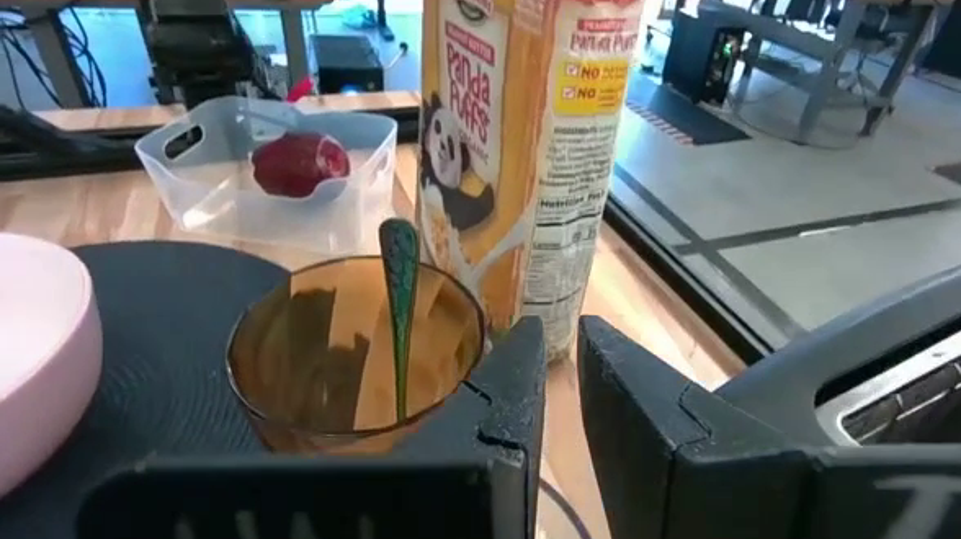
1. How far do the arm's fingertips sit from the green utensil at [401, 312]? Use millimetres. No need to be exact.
135 mm
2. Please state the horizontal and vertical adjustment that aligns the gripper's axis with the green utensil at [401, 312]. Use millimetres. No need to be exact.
61 mm to the left and 49 mm down
